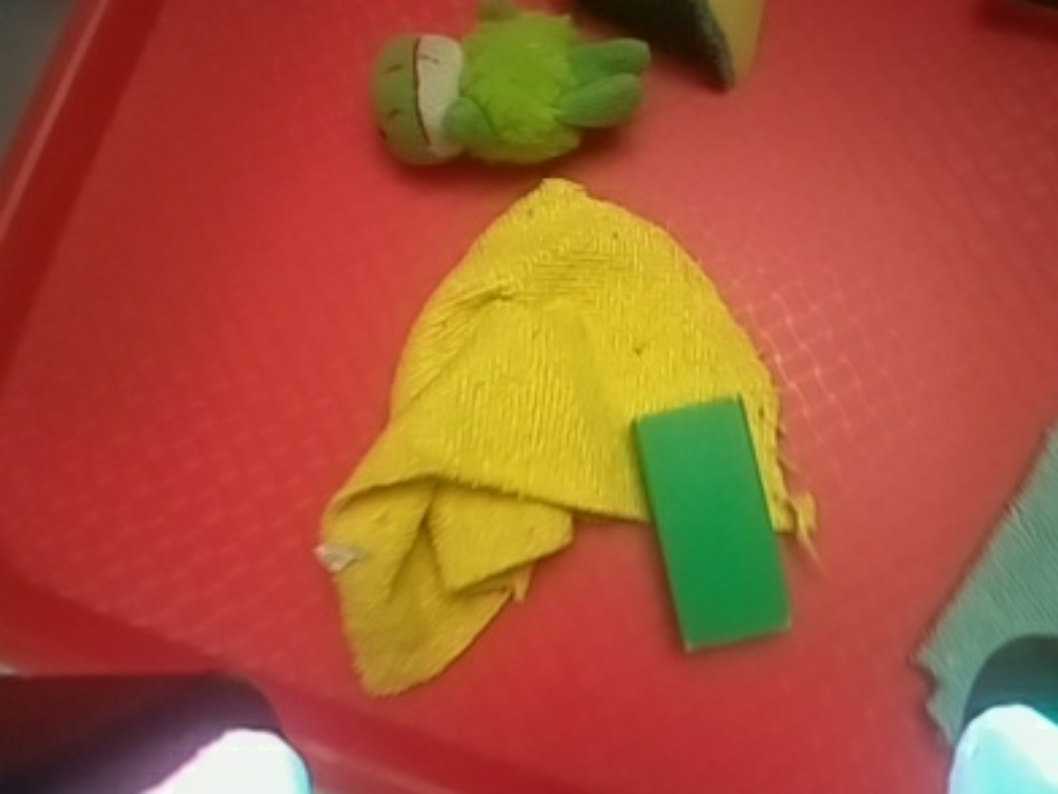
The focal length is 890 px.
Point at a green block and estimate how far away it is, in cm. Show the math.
Location: (711, 519)
Edge pixels: (685, 409), (740, 640)
Apparent span = sqrt((740 - 685)^2 + (640 - 409)^2) = 237 px
Real span: about 6.0 cm
Depth = focal length * real span / apparent span = 890 * 6.0 / 237 = 22.5 cm
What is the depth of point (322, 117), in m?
0.264
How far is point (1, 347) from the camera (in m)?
0.254
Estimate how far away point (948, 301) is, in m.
0.249
